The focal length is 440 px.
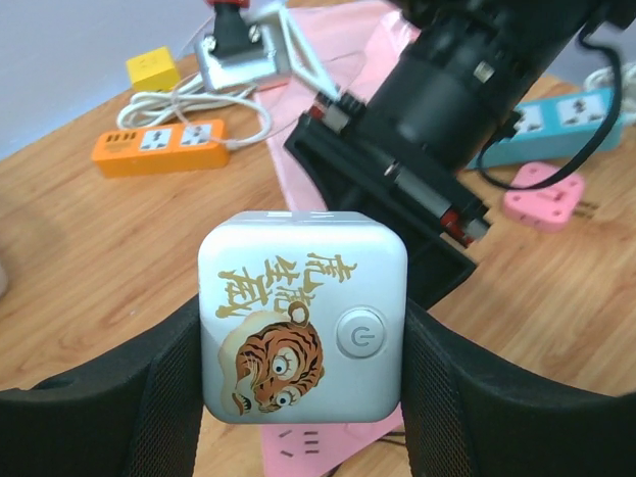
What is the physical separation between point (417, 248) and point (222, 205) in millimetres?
313

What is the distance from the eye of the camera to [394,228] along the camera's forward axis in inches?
7.88

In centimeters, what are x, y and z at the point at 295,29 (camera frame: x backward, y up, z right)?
(-18.6, 8.8, -1.0)

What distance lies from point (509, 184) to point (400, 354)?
36.9cm

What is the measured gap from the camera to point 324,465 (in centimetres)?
30.8

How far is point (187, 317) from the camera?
0.376 ft

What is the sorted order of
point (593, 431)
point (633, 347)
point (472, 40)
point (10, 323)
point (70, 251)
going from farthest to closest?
point (70, 251) > point (10, 323) > point (633, 347) > point (472, 40) > point (593, 431)

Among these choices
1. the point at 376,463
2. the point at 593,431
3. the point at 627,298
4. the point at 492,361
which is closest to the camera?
the point at 593,431

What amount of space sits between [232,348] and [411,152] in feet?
0.369

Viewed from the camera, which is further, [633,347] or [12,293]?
[12,293]

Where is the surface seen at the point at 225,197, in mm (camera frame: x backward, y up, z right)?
(-479, 44, -101)

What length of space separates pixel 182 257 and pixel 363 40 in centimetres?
39.0

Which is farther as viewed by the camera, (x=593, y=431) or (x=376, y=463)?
(x=376, y=463)

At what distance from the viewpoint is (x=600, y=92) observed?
0.408 m

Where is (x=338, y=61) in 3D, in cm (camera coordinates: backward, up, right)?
(-58.2, 23.2, 2.6)

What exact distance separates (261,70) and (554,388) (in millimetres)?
168

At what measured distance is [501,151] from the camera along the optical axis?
16.70 inches

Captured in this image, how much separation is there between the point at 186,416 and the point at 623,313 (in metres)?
0.363

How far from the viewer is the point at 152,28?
24.85 inches

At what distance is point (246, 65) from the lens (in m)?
0.192

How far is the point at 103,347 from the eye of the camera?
38.9 cm

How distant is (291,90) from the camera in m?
0.572

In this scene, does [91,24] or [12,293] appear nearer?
[12,293]
